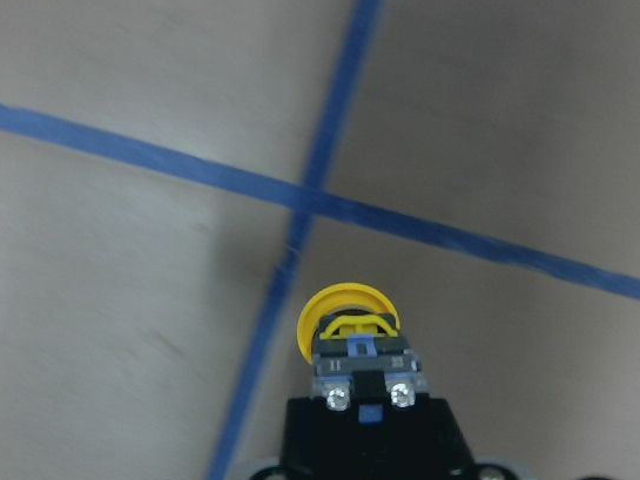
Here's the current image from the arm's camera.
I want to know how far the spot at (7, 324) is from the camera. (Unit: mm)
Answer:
218 mm
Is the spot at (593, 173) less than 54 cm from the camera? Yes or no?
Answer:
Yes
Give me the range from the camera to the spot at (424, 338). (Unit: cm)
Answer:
26.2 cm
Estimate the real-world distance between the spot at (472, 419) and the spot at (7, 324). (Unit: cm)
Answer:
22.2 cm
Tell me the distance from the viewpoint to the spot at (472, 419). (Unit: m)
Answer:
0.282 m
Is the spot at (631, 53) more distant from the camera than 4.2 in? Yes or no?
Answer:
Yes
